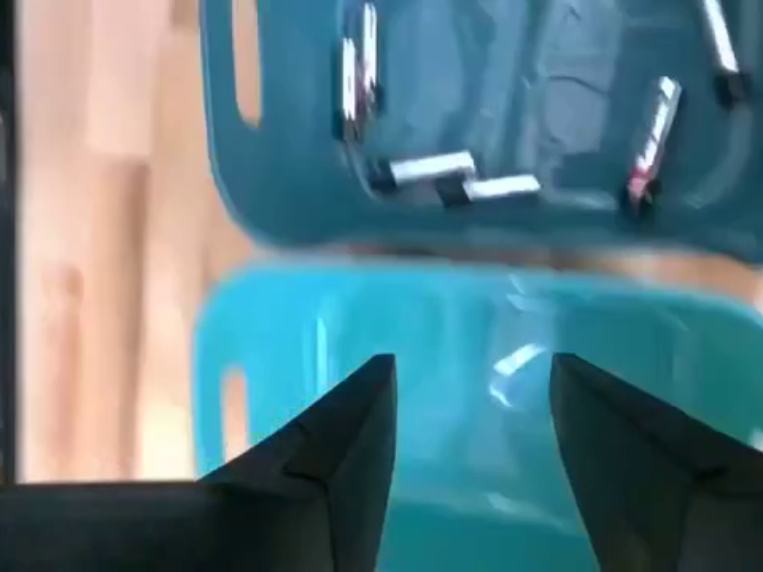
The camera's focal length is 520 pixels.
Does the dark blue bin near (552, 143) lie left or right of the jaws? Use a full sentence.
In the photo, the dark blue bin near (552, 143) is found to the right of the gripper.
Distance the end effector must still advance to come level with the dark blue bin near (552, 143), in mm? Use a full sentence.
The forward distance from the fingertips along the gripper's pointing direction to the dark blue bin near (552, 143) is 137 millimeters.
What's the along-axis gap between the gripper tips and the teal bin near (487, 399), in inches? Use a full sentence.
The remaining forward travel before the fingers are even with the teal bin near (487, 399) is 4.6 inches.
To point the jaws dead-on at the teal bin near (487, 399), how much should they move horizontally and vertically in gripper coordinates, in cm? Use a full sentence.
The alignment correction needed for the teal bin near (487, 399) in the tool frame is 1.6 centimeters to the right and 8.2 centimeters down.
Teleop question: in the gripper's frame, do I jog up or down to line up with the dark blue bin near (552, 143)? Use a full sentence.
In the tool frame, pointing straight at the dark blue bin near (552, 143) requires the gripper to move up.
